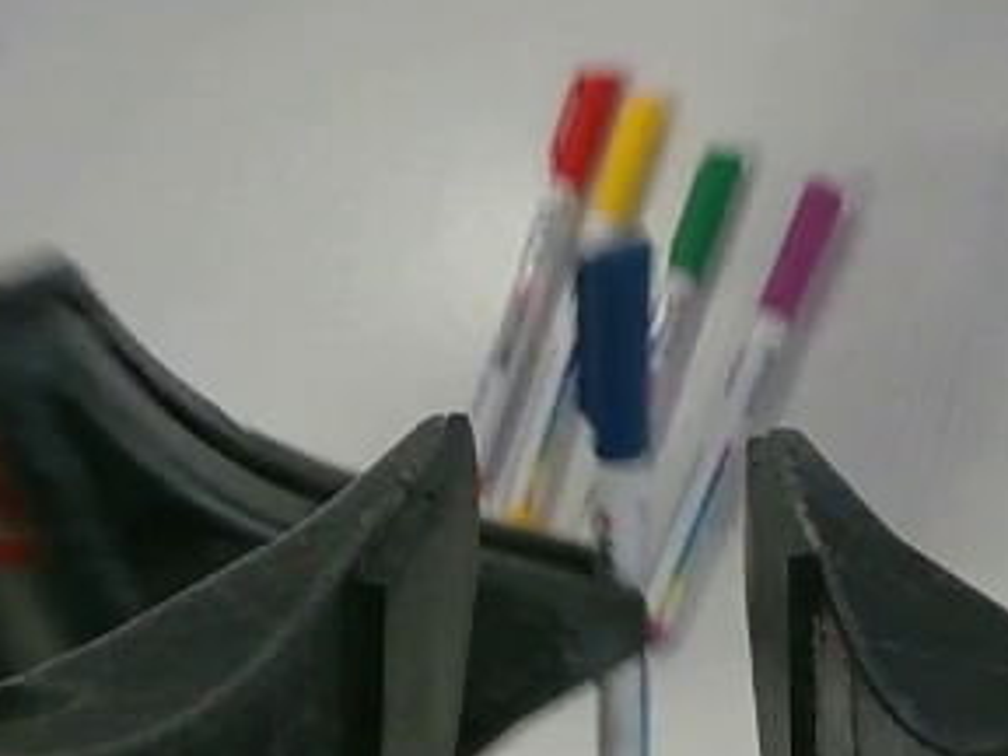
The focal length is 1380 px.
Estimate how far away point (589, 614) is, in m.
0.248
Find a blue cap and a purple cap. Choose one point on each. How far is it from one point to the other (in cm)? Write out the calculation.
Blue cap: pixel (614, 278), depth ~ 23.5 cm
Purple cap: pixel (824, 204), depth ~ 39.7 cm
Offset across the image ~ 5.8 cm
Depth offset = 39.7 - 23.5 = 16.2 cm
Straight-line distance = sqrt(offset across the image**2 + depth offset**2) = sqrt(5.8**2 + 16.2**2) = 17.2 cm
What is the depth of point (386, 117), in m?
0.480
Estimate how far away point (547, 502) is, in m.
0.409
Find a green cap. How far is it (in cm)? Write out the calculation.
Position in the image: (715, 187)
Opposite edges: (682, 272), (729, 147)
Apparent size = sqrt((729 - 682)**2 + (272 - 147)**2) = 134 px
True size ~ 4.0 cm
Distance from the camera = focal length * true size / apparent size = 1380 * 4.0 / 134 = 41.2 cm
